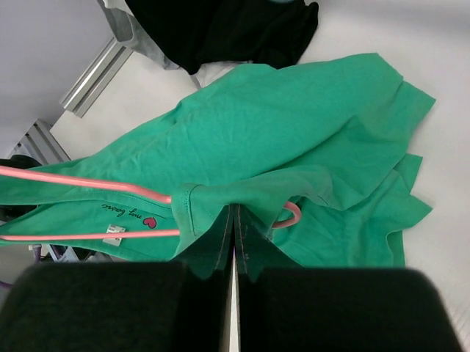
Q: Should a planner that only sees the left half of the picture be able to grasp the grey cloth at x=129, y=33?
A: Yes
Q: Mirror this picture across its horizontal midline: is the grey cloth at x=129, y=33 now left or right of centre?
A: Left
